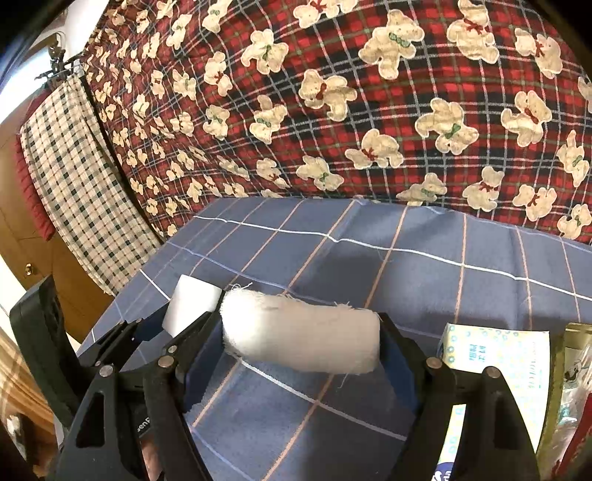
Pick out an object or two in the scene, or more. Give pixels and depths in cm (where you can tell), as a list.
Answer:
- tissue pack (499, 366)
- rolled white cloth (302, 339): 9.7 cm

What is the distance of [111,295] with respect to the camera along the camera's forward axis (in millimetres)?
774

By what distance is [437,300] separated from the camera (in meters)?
0.19

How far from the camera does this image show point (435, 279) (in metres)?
0.21

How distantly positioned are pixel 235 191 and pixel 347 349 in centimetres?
49.2

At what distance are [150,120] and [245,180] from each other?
30.1cm

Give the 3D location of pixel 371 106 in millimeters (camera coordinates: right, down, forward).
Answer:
(83, -171, 211)

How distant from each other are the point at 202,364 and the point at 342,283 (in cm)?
18.3

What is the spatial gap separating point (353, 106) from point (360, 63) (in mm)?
56

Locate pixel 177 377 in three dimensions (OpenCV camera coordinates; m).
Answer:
(-0.043, 0.044, 0.064)

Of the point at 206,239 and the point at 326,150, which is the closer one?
the point at 326,150

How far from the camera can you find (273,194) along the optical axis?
1.464 feet

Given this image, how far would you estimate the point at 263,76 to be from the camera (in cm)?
22.7

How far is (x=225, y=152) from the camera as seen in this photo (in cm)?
38.3

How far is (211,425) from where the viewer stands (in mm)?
156

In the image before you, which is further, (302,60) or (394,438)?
(302,60)

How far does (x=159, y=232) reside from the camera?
2.631ft

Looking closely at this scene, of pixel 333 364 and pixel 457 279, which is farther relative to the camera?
pixel 457 279
